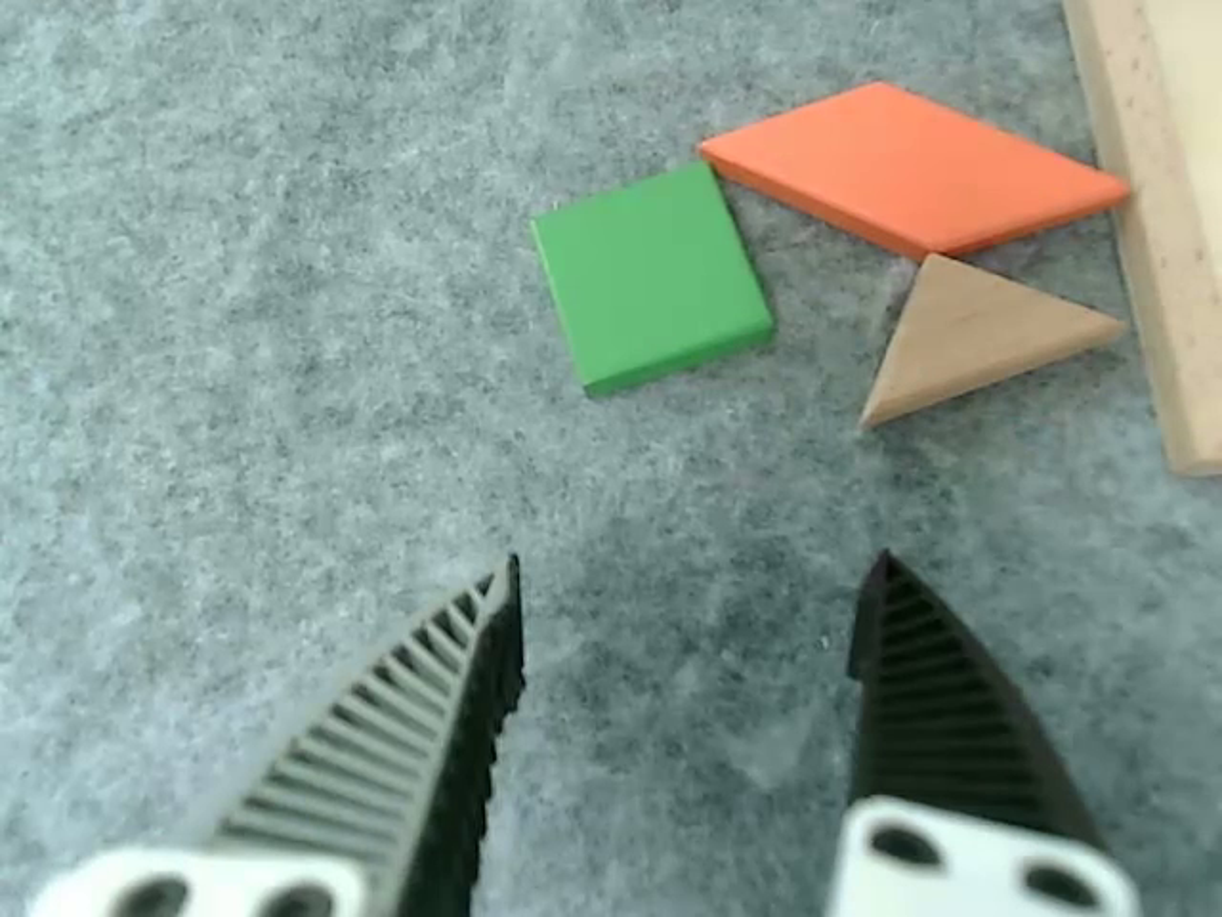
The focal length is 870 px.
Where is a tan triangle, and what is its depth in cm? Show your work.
Location: (974, 344)
Edge pixels: (952, 260), (995, 382)
Apparent span = sqrt((995 - 952)**2 + (382 - 260)**2) = 129 px
True span ~ 2.1 cm
Depth = focal length * true span / apparent span = 870 * 2.1 / 129 = 14.2 cm
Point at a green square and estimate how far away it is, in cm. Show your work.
Location: (653, 277)
Edge pixels: (556, 310), (742, 246)
Apparent span = sqrt((742 - 556)**2 + (310 - 246)**2) = 197 px
True span ~ 3.2 cm
Depth = focal length * true span / apparent span = 870 * 3.2 / 197 = 14.1 cm
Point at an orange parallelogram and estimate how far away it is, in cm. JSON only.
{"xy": [915, 170], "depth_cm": 14.6}
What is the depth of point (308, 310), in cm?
15.3
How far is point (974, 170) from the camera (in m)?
0.14
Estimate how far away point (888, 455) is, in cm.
13.9
